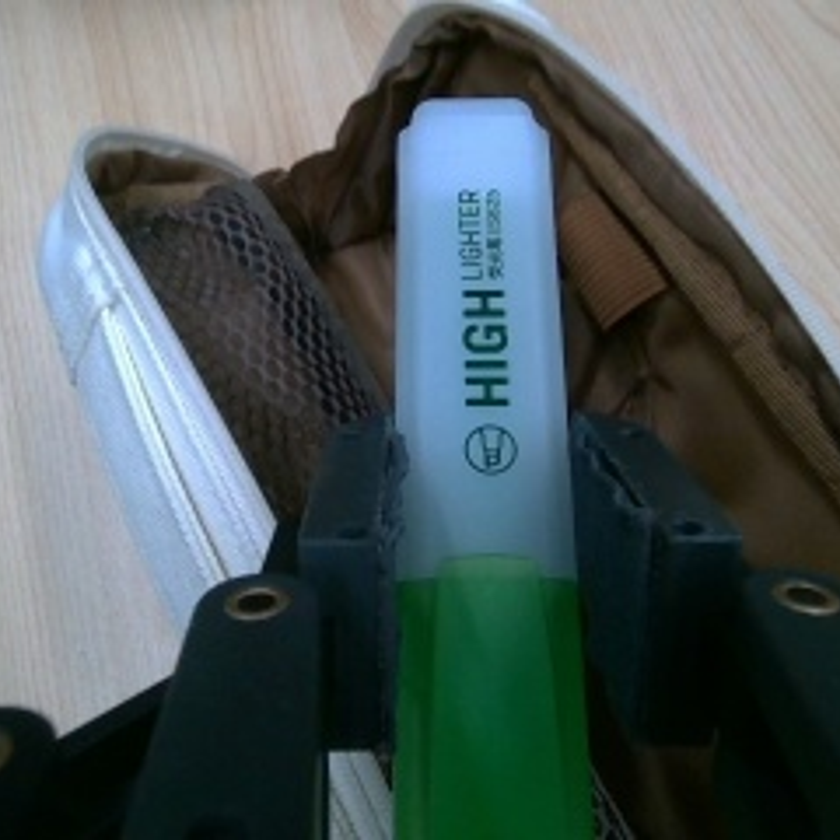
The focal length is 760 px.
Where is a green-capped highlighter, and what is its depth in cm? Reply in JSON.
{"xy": [488, 757], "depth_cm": 7.1}
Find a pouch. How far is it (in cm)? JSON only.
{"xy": [211, 288], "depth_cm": 16.0}
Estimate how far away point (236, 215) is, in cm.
16.9
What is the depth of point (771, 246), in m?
0.252
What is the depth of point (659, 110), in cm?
27.0
